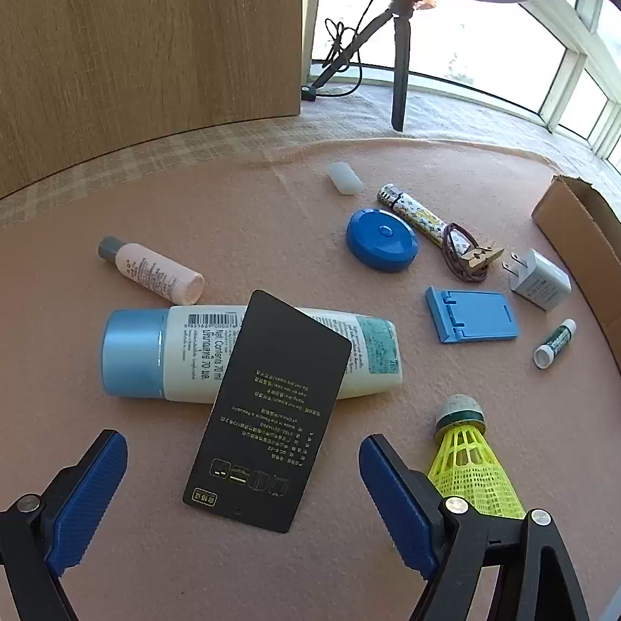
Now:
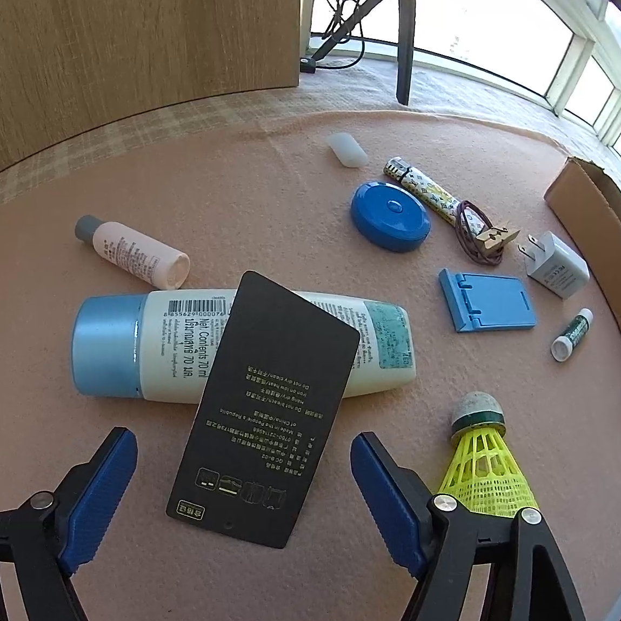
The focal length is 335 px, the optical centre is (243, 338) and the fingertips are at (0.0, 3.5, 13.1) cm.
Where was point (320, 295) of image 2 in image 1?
[318, 311]
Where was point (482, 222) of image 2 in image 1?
[468, 242]
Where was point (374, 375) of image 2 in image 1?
[365, 380]
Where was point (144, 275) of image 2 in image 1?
[163, 292]
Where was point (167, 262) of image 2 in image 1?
[185, 281]
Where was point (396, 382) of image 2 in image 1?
[385, 387]
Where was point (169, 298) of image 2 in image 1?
[188, 312]
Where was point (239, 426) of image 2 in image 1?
[248, 422]
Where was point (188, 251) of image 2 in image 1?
[202, 271]
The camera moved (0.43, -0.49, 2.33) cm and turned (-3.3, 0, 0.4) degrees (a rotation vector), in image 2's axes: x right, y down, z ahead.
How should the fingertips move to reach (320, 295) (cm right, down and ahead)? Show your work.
Same point in image 1: (318, 311)
Lens distortion: small
With the camera's turn undone = (318, 311) rotated by (3.3, 0, -0.4) degrees = (318, 291)
Shift in y = 291 − 295 = -4 px, too small to triangulate
Estimated depth ≈ 14.7 cm
Right of the camera = (x − centre x) × depth / focal length = (320 − 243) × 14.7 / 335 = 3.4 cm
Down from the camera = (y − centre y) × depth / focal length = (295 − 338) × 14.7 / 335 = -1.9 cm
From the fingertips = (right, down, depth) − fingertips = (3.4, -1.9, 14.7) − (0.0, 3.5, 13.1) = (3.4, -5.4, 1.6) cm
Would closing now pinch that exact spot? no
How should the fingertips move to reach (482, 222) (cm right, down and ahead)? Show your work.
Same point in image 1: (468, 242)
Lens distortion: too large to triangulate
Estimated depth ≈ 18.9 cm
Right of the camera ≈ 17.6 cm
Down from the camera ≈ -8.6 cm
From the fingertips = (right, down, depth) − fingertips = (17.6, -8.6, 18.9) − (0.0, 3.5, 13.1) = (17.6, -12.1, 5.8) cm
Would closing now pinch that exact spot? no
